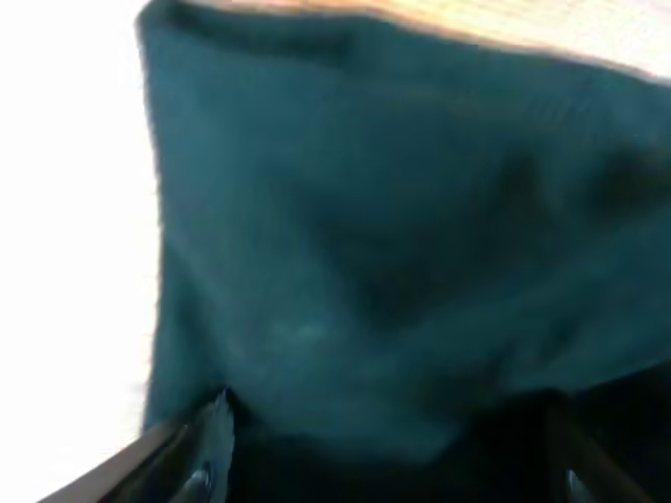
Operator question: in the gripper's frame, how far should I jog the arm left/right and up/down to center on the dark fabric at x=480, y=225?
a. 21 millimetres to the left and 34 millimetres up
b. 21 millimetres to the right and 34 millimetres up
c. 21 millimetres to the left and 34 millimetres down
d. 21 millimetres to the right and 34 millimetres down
b

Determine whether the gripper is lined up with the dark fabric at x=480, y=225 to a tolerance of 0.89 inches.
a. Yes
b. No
b

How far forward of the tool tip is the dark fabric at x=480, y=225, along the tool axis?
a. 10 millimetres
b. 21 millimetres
b

